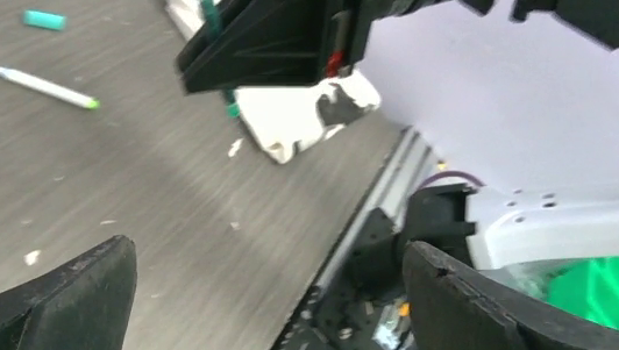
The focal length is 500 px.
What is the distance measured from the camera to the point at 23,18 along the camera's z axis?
0.423 meters

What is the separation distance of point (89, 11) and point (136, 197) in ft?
0.644

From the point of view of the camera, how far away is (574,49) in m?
0.645

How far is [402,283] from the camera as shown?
0.505m

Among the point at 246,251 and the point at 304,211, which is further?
the point at 304,211

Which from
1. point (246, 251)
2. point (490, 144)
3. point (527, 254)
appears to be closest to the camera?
point (527, 254)

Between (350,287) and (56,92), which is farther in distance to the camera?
(350,287)

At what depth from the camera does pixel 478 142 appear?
2.502 ft

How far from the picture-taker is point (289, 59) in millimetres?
290

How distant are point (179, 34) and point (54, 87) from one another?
174 millimetres

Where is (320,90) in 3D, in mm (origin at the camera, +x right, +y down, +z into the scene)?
(12, -102, 615)

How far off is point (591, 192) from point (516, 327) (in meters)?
0.396

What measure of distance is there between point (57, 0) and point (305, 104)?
0.277 metres

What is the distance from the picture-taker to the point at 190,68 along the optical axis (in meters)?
0.283

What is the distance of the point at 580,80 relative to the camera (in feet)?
2.170

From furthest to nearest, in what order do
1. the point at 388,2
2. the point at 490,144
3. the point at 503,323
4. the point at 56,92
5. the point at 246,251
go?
the point at 490,144 > the point at 246,251 > the point at 56,92 > the point at 388,2 > the point at 503,323

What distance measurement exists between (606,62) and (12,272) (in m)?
0.676

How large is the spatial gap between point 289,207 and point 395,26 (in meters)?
0.332

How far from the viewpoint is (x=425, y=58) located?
726 mm

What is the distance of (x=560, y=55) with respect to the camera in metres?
0.657

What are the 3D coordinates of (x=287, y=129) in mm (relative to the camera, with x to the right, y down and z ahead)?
(-25, -49, 554)

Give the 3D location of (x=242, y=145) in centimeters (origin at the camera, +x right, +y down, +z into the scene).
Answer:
(-7.2, -3.1, 53.1)

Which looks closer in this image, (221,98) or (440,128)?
(221,98)
